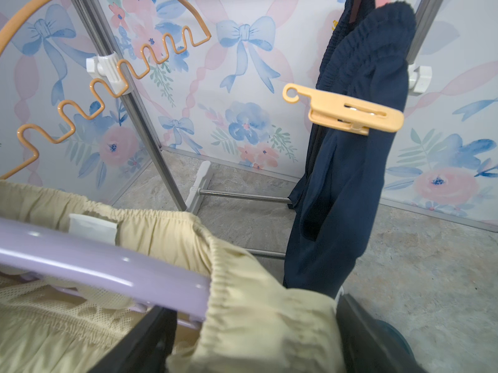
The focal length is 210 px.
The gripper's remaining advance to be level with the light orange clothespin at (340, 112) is 9 centimeters.
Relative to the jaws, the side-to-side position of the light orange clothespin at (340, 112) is 5 centimeters right.
